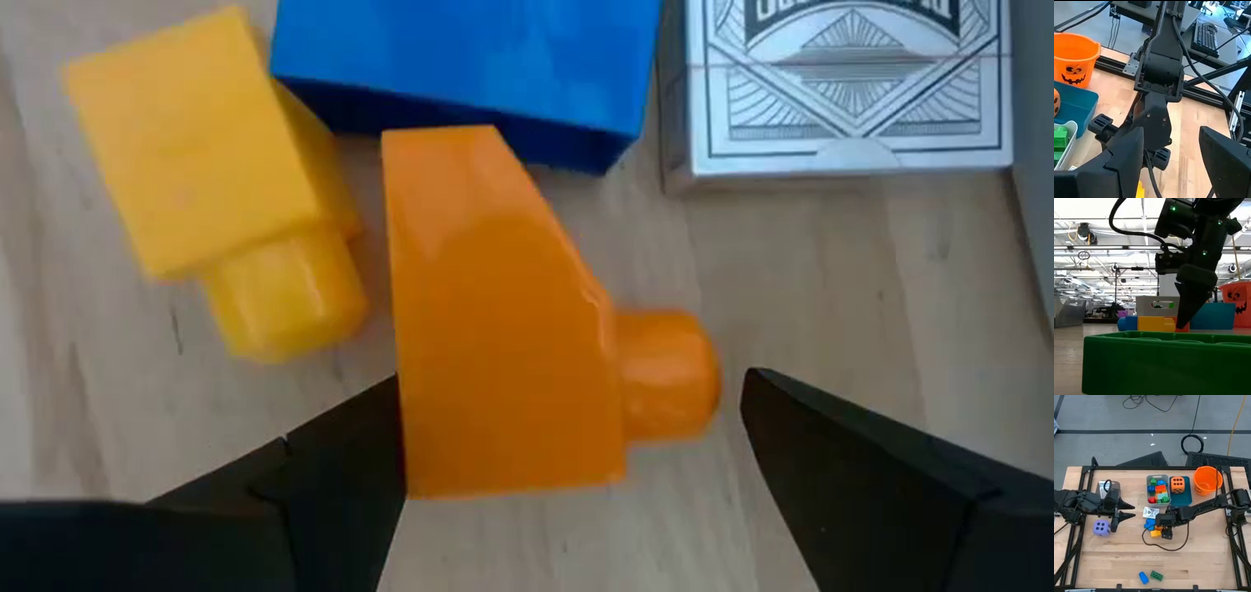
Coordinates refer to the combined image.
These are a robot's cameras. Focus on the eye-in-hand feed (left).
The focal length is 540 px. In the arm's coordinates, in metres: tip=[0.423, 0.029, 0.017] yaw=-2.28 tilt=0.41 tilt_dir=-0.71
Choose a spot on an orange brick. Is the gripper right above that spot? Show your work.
Orange brick: pixel (496, 312)
Where the gripper would land: (581, 390)
Offset right in the image ≈ -0.015 m
Offset up in the image ≈ 0.015 m
Image right, in the arm's axes = (cos(yaw), sin(yaw)) = (cos(-2.28), sin(-2.28)) = (-0.651, -0.759)
Image up, in the arm's axes = (-sin(yaw), cos(yaw)) = (0.759, -0.651)
Move = offset right * image right + offset up * image up = -0.015 * (-0.651, -0.759) + 0.015 * (0.759, -0.651) = (0.021, 0.002) m
Goal = tip + move = (0.423, 0.029) + (0.021, 0.002) = (0.444, 0.031) m
Length of the move = sqrt(0.021^2 + 0.002^2) = 0.021 m
Lined up (within 0.02 m)? 0.021 >= 0.02, so no
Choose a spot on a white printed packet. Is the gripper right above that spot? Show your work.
White printed packet: pixel (841, 83)
Where the gripper would land: (581, 390)
Offset right in the image ≈ 0.051 m
Offset up in the image ≈ 0.061 m
Image right, in the arm's axes = (cos(yaw), sin(yaw)) = (cos(-2.28), sin(-2.28)) = (-0.651, -0.759)
Image up, in the arm's axes = (-sin(yaw), cos(yaw)) = (0.759, -0.651)
Move = offset right * image right + offset up * image up = 0.051 * (-0.651, -0.759) + 0.061 * (0.759, -0.651) = (0.013, -0.078) m
Goal = tip + move = (0.423, 0.029) + (0.013, -0.078) = (0.436, -0.049) m
Length of the move = sqrt(0.013^2 + (-0.078)^2) = 0.079 m
Lined up (within 0.02 m)? 0.079 >= 0.02, so no
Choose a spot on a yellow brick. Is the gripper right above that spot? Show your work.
Yellow brick: pixel (216, 171)
Where the gripper would land: (581, 390)
Offset right in the image ≈ -0.062 m
Offset up in the image ≈ 0.039 m
Image right, in the arm's axes = (cos(yaw), sin(yaw)) = (cos(-2.28), sin(-2.28)) = (-0.651, -0.759)
Image up, in the arm's axes = (-sin(yaw), cos(yaw)) = (0.759, -0.651)
Move = offset right * image right + offset up * image up = -0.062 * (-0.651, -0.759) + 0.039 * (0.759, -0.651) = (0.070, 0.022) m
Goal = tip + move = (0.423, 0.029) + (0.070, 0.022) = (0.493, 0.051) m
Length of the move = sqrt(0.070^2 + 0.022^2) = 0.073 m
Lined up (within 0.02 m)? 0.073 >= 0.02, so no
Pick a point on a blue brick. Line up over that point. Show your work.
Blue brick: pixel (470, 68)
Where the gripper would land: (581, 390)
Offset right in the image ≈ -0.020 m
Offset up in the image ≈ 0.055 m
Image right, in the arm's axes = (cos(yaw), sin(yaw)) = (cos(-2.28), sin(-2.28)) = (-0.651, -0.759)
Image up, in the arm's axes = (-sin(yaw), cos(yaw)) = (0.759, -0.651)
Move = offset right * image right + offset up * image up = -0.020 * (-0.651, -0.759) + 0.055 * (0.759, -0.651) = (0.055, -0.021) m
Goal = tip + move = (0.423, 0.029) + (0.055, -0.021) = (0.478, 0.008) m
Length of the move = sqrt(0.055^2 + (-0.021)^2) = 0.059 m
Lined up already (within 0.02 m)? 0.059 >= 0.02, so no
